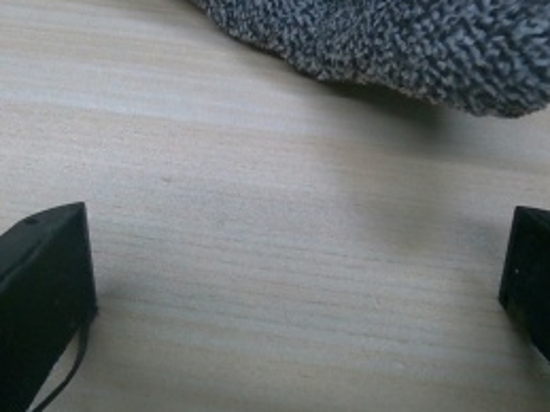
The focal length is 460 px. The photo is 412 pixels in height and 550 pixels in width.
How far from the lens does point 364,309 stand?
102 millimetres

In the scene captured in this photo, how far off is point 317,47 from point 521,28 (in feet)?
0.16

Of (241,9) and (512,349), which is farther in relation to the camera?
(241,9)

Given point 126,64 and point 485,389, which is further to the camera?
point 126,64

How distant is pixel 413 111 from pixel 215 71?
5.6 cm

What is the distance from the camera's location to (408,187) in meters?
0.12

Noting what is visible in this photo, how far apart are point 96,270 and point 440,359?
0.08m

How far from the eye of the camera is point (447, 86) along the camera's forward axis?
0.302 feet

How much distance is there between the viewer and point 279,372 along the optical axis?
0.312 ft

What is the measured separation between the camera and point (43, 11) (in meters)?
0.14

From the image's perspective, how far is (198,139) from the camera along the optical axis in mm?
119

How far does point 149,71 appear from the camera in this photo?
0.423 feet

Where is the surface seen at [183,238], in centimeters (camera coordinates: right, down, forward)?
(-2.1, 0.8, 10.7)

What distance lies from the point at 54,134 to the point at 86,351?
57 millimetres

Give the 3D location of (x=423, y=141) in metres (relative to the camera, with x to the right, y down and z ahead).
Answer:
(0.039, -0.017, 0.123)

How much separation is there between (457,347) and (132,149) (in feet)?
0.29

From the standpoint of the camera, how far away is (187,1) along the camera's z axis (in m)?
0.14

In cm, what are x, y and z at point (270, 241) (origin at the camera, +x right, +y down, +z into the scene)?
(-0.1, 0.8, 10.8)

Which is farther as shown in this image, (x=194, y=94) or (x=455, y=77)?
(x=194, y=94)

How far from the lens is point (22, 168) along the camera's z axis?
0.370ft
